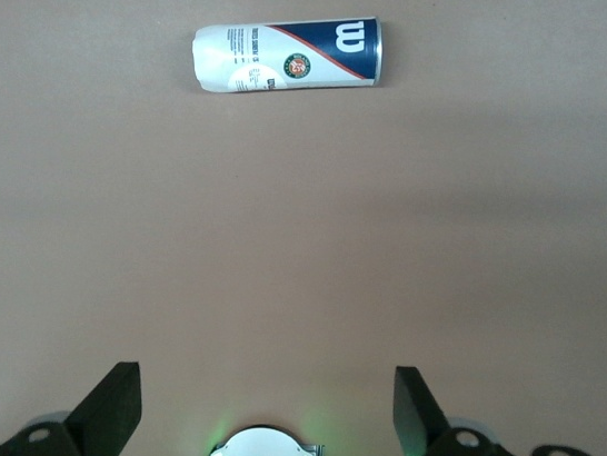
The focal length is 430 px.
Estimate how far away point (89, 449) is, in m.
0.12
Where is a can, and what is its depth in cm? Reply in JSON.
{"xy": [287, 56], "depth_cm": 47.4}
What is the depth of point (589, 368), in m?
0.69
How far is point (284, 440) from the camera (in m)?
0.74
